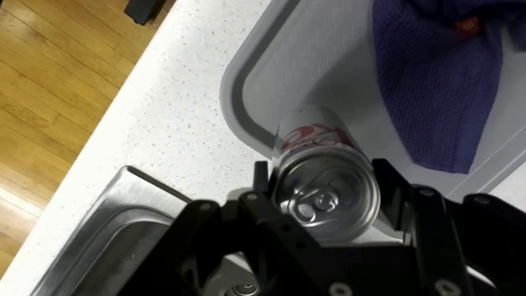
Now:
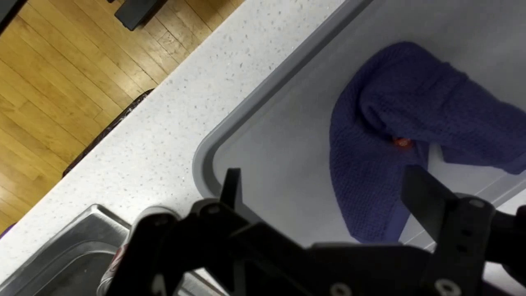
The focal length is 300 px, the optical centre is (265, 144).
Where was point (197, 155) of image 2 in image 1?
[224, 90]
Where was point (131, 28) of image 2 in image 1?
[142, 23]
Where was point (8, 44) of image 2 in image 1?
[32, 62]
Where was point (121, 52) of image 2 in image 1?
[136, 50]
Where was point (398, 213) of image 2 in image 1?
[470, 125]
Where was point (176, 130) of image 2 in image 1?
[196, 65]
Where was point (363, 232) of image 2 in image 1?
[429, 155]
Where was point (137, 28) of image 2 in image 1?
[147, 23]
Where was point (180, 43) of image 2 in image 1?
hidden
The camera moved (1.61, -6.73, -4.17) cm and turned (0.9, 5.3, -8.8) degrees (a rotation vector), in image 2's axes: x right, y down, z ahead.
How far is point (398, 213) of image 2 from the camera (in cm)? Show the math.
In image 1: (470, 125)
Lens distortion: small
With the camera's turn undone = (470, 125) rotated by (-0.9, -5.3, 8.8) degrees = (432, 158)
Disparity in y = 158 − 213 = -55 px
Pixels from centre = 158 − 144 = 14 px
Depth = (focal length × move down − pixels from centre × move ahead) ÷ disparity = (300 × (-6.73) − 14 × (-4.17)) ÷ (-55) = (-2019 − (-58.38)) ÷ (-55) = -1960.62 ÷ (-55) = 35.6 cm
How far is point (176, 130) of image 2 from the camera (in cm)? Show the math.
In image 1: (196, 65)
Lens distortion: small
With the camera's turn undone = (196, 65) rotated by (-0.9, -5.3, 8.8) degrees = (180, 56)
Disparity in y = 56 − 130 = -74 px
Pixels from centre = 56 − 144 = -88 px
Depth = (focal length × move down − pixels from centre × move ahead) ÷ disparity = (300 × (-6.73) − (-88) × (-4.17)) ÷ (-74) = (-2019 − 366.96) ÷ (-74) = -2385.96 ÷ (-74) = 32.2 cm
